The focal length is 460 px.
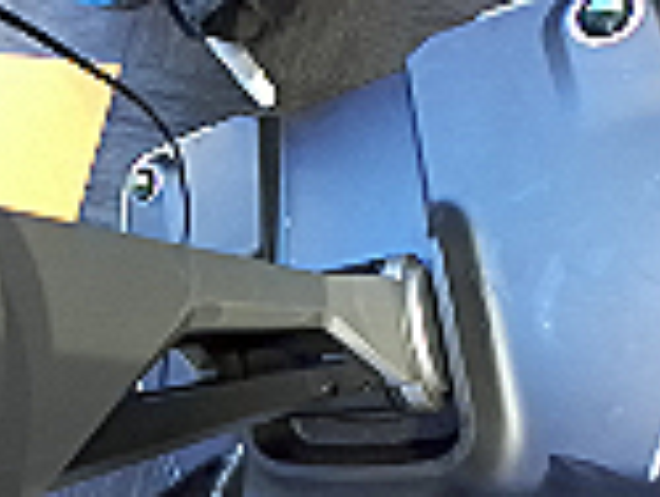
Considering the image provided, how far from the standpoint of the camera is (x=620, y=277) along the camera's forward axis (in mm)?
372

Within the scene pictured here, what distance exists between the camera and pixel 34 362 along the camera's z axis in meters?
0.118

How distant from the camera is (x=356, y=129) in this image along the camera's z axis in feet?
1.858

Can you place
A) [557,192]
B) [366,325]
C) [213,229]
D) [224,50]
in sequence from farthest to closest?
1. [224,50]
2. [213,229]
3. [557,192]
4. [366,325]

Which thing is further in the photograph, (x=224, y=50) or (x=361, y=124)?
(x=224, y=50)

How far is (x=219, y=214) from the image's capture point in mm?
569

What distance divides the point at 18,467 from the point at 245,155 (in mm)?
495

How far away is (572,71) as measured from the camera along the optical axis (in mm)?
430

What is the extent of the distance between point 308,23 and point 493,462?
2.757 feet

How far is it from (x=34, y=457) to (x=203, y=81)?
1012mm

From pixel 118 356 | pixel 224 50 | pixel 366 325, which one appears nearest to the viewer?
pixel 118 356

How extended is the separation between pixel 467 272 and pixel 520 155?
0.119 metres

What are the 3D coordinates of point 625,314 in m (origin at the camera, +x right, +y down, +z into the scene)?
(0.229, 0.051, 0.363)

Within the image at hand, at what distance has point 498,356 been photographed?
39.2cm

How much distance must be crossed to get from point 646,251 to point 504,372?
0.480ft

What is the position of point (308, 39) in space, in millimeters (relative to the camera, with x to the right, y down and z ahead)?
(-42, -412, 911)

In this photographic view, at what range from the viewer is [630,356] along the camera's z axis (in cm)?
35.4

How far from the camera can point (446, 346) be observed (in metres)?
0.391

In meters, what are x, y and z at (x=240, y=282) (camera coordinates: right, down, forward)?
(-0.041, 0.016, 0.208)

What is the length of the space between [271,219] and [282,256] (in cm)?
4.8

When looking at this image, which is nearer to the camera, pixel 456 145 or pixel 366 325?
pixel 366 325

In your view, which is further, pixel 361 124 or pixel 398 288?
pixel 361 124

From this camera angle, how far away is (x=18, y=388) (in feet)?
0.371
